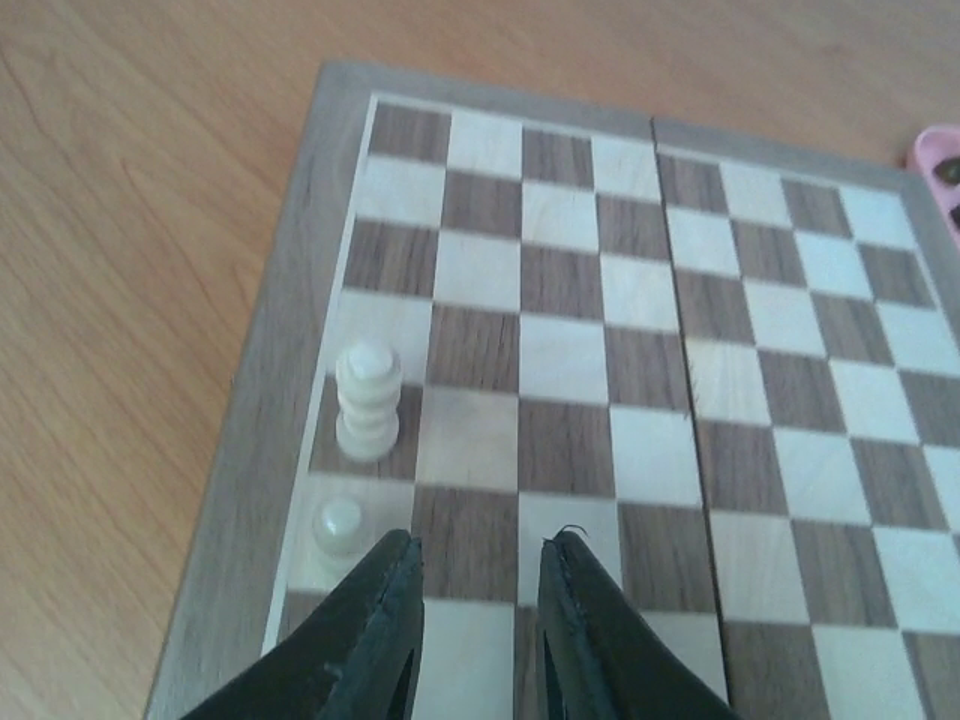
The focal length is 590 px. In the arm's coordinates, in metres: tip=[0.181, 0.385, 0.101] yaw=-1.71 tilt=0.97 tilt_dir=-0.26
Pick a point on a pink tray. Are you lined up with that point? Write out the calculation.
Pink tray: at (938, 143)
Going straight down, the gripper lands at: (443, 611)
Gap right in the image ≈ 0.271 m
Gap up in the image ≈ 0.252 m
Image right, in the arm's axes = (cos(yaw), sin(yaw)) = (cos(-1.71), sin(-1.71)) = (-0.139, -0.990)
Image up, in the arm's axes = (-sin(yaw), cos(yaw)) = (0.990, -0.139)
Move = gap right × image right + gap up × image up = 0.271 × (-0.139, -0.990) + 0.252 × (0.990, -0.139) = (0.212, -0.303) m
Target = tip + move = (0.181, 0.385) + (0.212, -0.303) = (0.393, 0.082) m
Distance to move = √(0.212² + (-0.303)²) = 0.370 m
Lined up (within 0.02 m)? 0.370 ≥ 0.02, so no
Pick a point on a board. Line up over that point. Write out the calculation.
Board: at (671, 336)
Going straight down, the gripper lands at: (443, 611)
Gap right in the image ≈ 0.077 m
Gap up in the image ≈ 0.092 m
Image right, in the arm's axes = (cos(yaw), sin(yaw)) = (cos(-1.71), sin(-1.71)) = (-0.139, -0.990)
Image up, in the arm's axes = (-sin(yaw), cos(yaw)) = (0.990, -0.139)
Move = gap right × image right + gap up × image up = 0.077 × (-0.139, -0.990) + 0.092 × (0.990, -0.139) = (0.080, -0.089) m
Target = tip + move = (0.181, 0.385) + (0.080, -0.089) = (0.261, 0.296) m
Distance to move = √(0.080² + (-0.089)²) = 0.120 m
Lined up before the move (within 0.02 m)? 0.120 ≥ 0.02, so no
